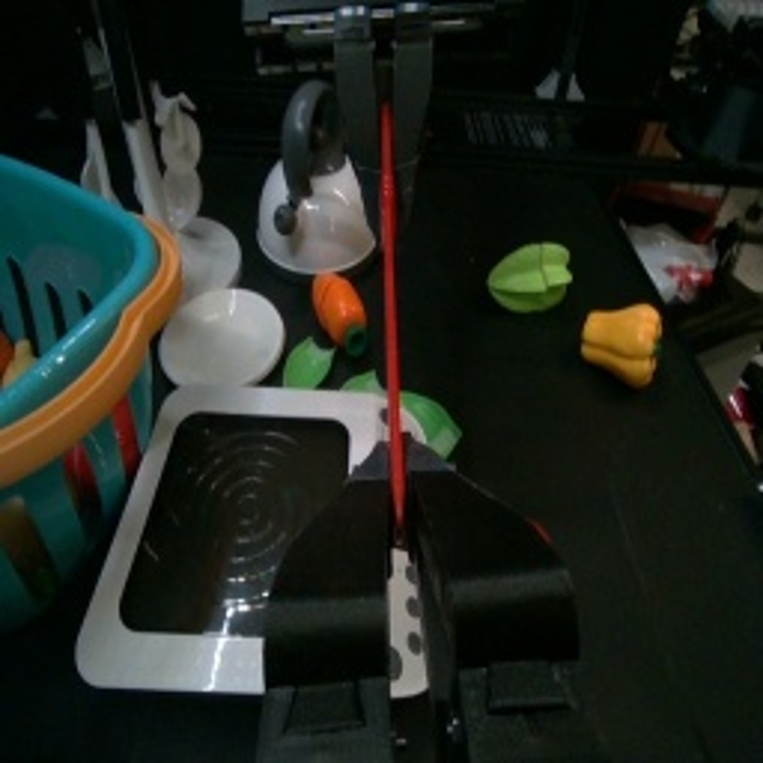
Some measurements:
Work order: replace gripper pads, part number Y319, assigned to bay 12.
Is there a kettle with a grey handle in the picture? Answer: Yes, there is.
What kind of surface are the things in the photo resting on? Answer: They are resting on a flat black tabletop.
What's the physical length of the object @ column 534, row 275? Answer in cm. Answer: 7.4 cm
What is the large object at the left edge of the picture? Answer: A teal basket with an orange rim
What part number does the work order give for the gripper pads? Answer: Y319
